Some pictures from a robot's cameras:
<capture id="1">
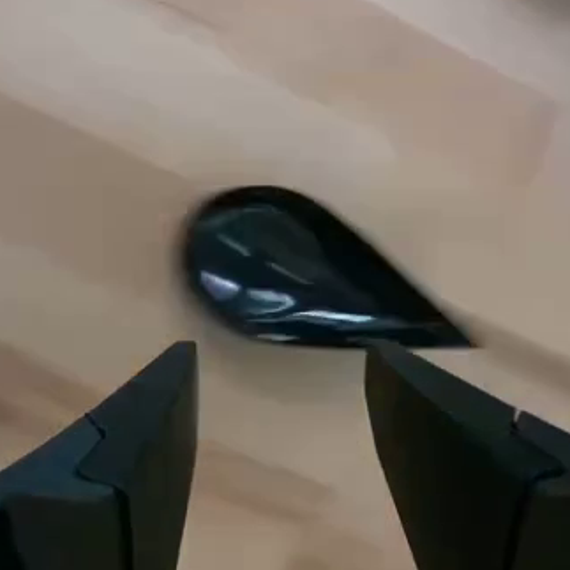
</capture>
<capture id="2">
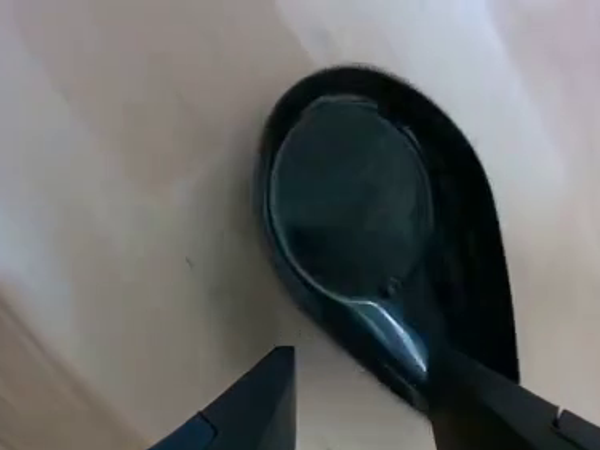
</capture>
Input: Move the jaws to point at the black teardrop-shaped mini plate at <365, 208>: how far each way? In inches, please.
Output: 0.1 inches to the left, 1.3 inches up.
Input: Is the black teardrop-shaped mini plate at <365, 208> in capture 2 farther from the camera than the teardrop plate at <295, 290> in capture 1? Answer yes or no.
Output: No.
